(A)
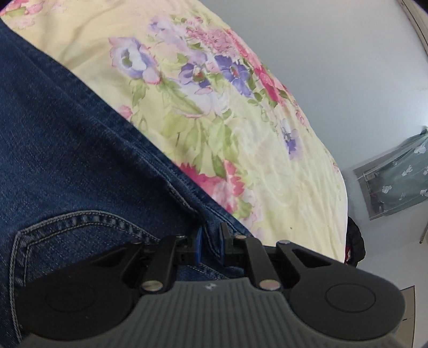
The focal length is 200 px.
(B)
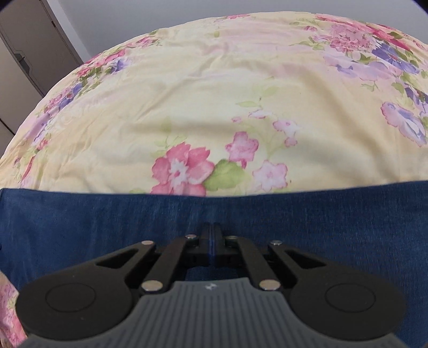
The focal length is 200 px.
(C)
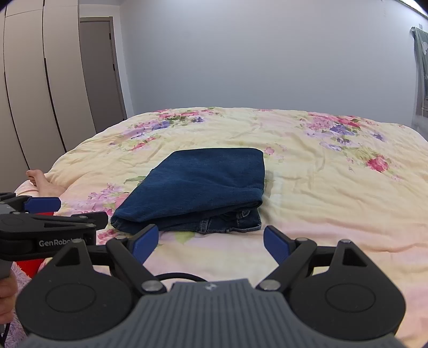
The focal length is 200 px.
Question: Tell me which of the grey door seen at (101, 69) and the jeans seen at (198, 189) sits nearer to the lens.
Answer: jeans

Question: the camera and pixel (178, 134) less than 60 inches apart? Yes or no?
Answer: yes

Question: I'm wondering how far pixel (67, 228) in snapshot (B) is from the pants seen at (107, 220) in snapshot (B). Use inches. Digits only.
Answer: 2.8

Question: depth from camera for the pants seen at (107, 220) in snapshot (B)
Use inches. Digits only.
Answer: 7.2

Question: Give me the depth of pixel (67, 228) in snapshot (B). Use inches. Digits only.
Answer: 7.6

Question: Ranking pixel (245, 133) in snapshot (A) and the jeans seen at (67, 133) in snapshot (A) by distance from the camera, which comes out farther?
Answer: pixel (245, 133) in snapshot (A)

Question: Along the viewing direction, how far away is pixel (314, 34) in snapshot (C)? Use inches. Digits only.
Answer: 54.7

